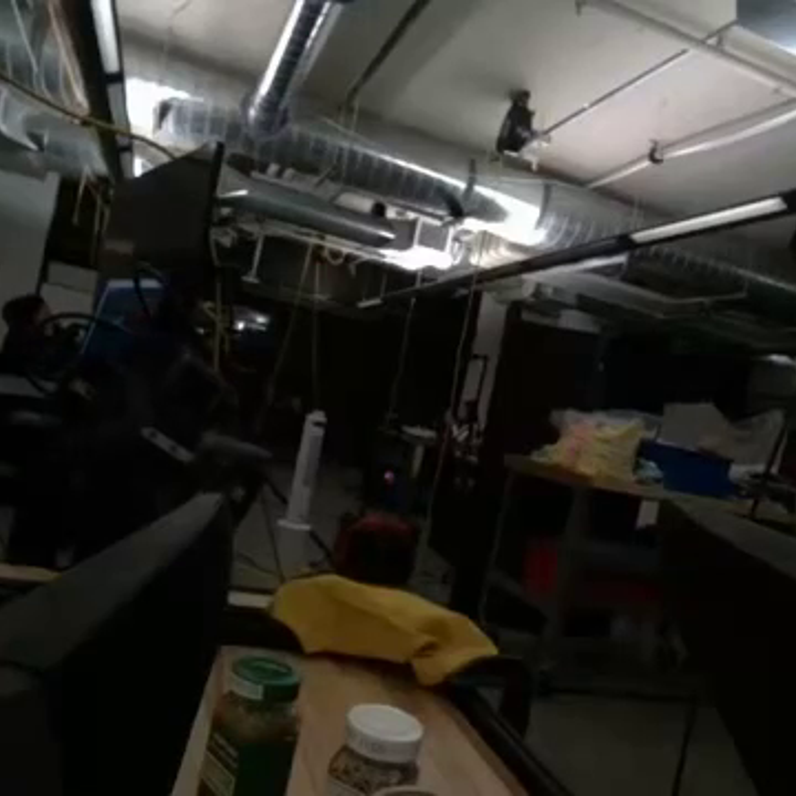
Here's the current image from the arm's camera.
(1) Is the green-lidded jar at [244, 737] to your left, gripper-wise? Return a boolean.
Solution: true
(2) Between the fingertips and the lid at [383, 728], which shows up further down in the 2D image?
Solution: the lid at [383, 728]
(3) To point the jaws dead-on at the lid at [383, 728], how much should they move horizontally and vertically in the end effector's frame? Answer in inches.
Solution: 0.5 in left, 10.1 in down
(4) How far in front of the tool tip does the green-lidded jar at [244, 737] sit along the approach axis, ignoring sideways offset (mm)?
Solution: 232 mm
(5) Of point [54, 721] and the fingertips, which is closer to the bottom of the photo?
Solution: point [54, 721]
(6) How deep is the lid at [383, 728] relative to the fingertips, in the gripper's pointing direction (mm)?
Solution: 214 mm
